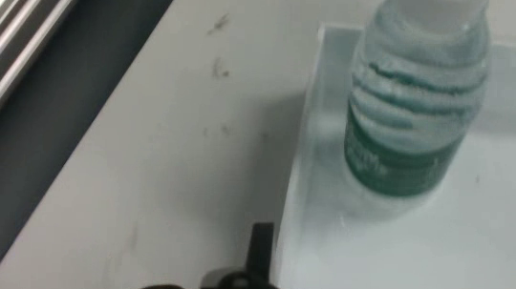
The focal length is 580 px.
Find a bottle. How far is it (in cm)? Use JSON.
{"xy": [419, 72], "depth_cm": 25.3}
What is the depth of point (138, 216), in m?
0.360
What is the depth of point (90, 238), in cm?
35.6
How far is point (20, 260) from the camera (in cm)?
35.2
